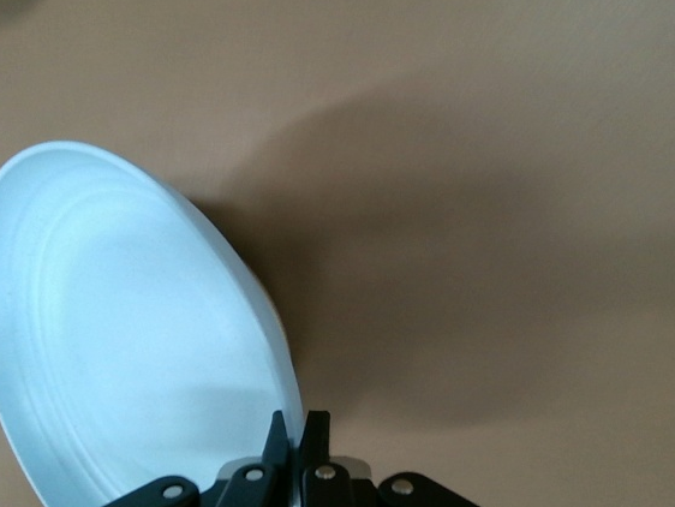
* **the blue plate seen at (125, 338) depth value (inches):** 8.5
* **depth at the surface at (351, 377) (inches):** 11.4
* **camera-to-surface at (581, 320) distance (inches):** 9.5
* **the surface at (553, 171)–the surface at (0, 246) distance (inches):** 10.4
